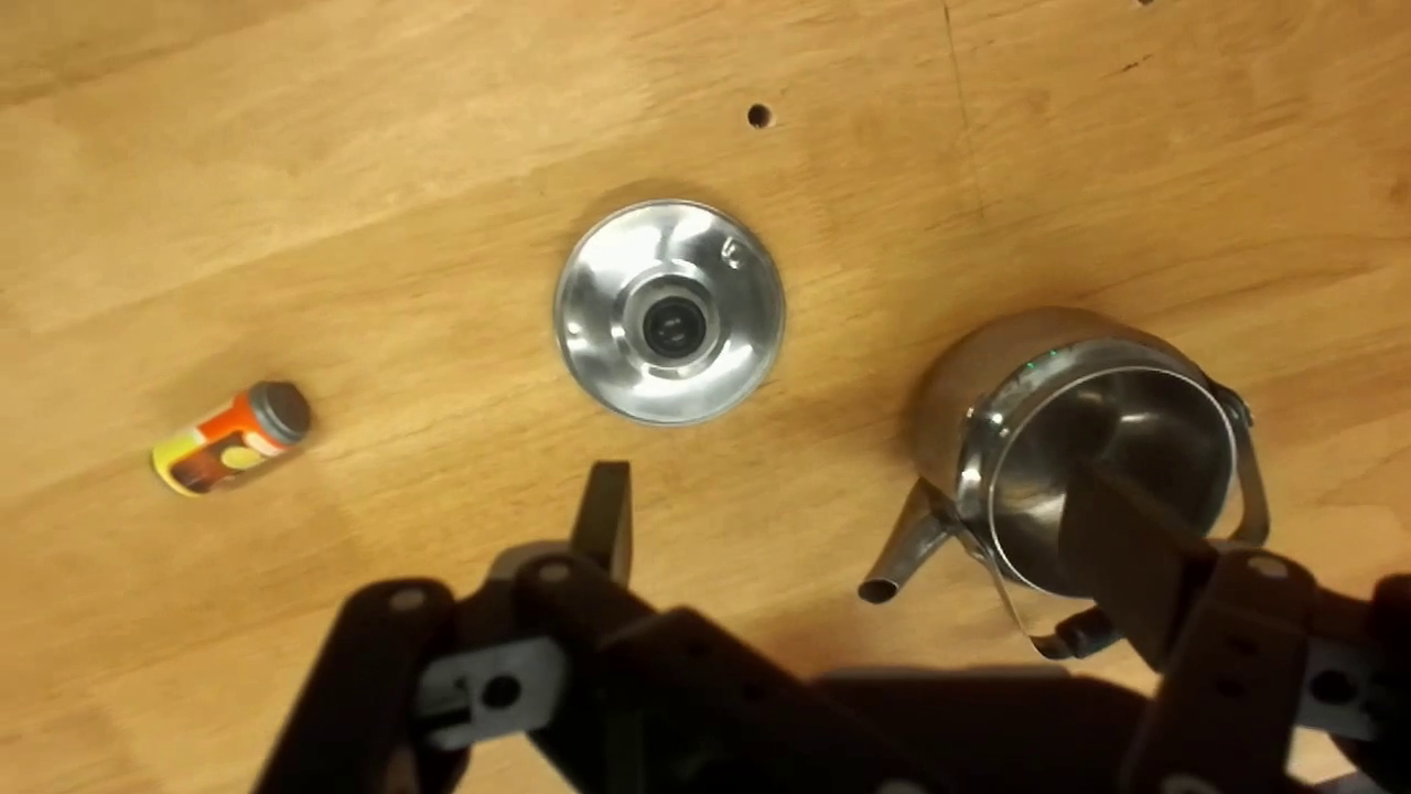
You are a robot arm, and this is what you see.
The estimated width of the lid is 9.5 cm.
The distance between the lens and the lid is 33.4 cm.
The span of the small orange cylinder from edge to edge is 2.6 cm.
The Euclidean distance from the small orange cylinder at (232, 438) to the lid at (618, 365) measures 15.3 cm.
